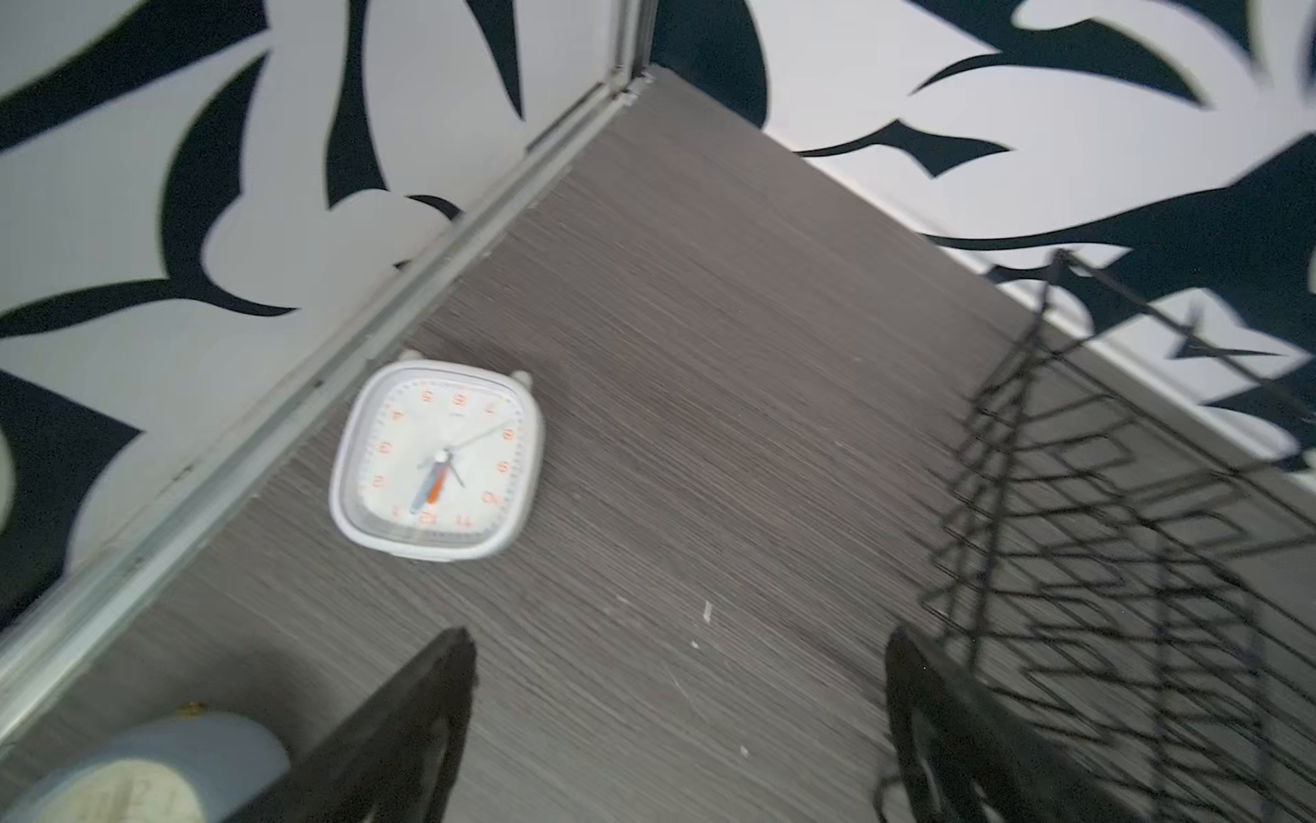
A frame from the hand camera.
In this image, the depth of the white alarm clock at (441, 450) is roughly 238 mm.
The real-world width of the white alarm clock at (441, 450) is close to 95 mm.
